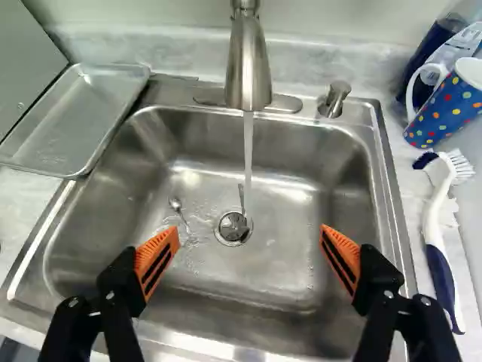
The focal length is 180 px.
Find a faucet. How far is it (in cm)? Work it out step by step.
Location: (248, 92)
Edge pixels: (228, 55), (266, 55)
Apparent span = 266 − 228 = 38 px
Actual span ≈ 3.9 cm
Depth = focal length × actual span ÷ apparent span = 180 × 3.9 ÷ 38 = 18.5 cm
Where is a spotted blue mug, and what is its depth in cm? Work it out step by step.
Location: (427, 127)
Edge pixels: (442, 65), (442, 139)
Apparent span = 139 − 65 = 74 px
Actual span ≈ 11.9 cm
Depth = focal length × actual span ÷ apparent span = 180 × 11.9 ÷ 74 = 28.9 cm
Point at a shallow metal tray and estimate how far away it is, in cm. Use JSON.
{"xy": [61, 139], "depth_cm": 37.6}
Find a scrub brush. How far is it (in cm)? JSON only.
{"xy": [449, 169], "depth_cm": 28.7}
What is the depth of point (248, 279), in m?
0.446
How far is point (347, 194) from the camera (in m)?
0.400
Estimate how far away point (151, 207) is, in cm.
50.6
